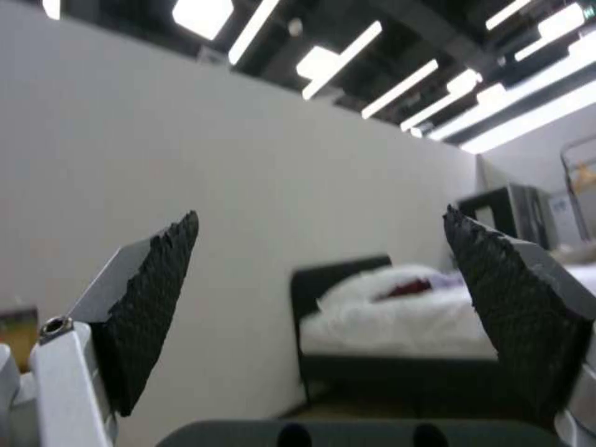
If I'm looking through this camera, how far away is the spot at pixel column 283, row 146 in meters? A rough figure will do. 2.6 metres or so.
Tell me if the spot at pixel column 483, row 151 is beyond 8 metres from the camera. no
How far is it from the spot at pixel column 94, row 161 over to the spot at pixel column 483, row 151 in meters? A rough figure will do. roughly 5.7 metres
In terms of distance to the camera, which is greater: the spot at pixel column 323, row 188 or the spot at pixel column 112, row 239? The spot at pixel column 323, row 188, I'd say.
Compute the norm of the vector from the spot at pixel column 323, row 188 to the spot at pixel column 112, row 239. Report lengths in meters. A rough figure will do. 1.7 metres
